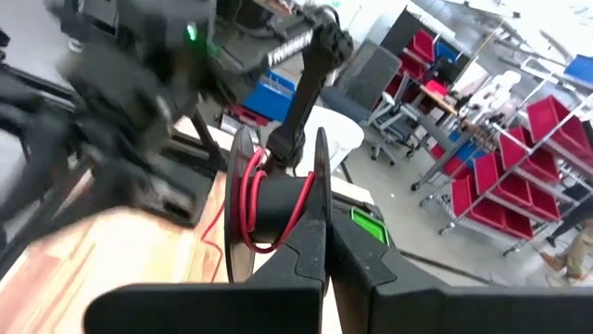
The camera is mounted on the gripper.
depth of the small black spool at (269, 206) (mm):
126
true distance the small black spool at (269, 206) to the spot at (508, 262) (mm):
4138
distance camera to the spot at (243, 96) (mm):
355
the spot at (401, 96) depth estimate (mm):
3605
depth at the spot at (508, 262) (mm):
3347
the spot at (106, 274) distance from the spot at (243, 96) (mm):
310
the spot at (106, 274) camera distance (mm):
410
